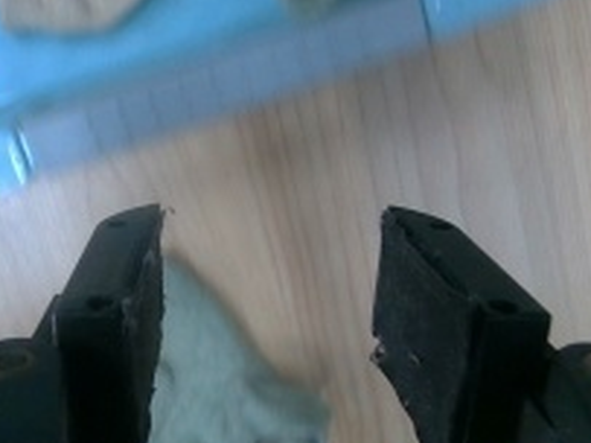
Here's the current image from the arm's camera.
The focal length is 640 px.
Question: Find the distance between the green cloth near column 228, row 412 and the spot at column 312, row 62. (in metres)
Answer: 0.137 metres

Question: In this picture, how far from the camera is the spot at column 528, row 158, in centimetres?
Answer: 22.4 centimetres

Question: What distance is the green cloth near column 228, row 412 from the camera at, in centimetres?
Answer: 21.6 centimetres

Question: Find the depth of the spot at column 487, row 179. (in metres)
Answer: 0.223 metres

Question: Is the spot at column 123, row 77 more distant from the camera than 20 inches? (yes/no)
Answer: no

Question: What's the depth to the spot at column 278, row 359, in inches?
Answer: 8.8 inches

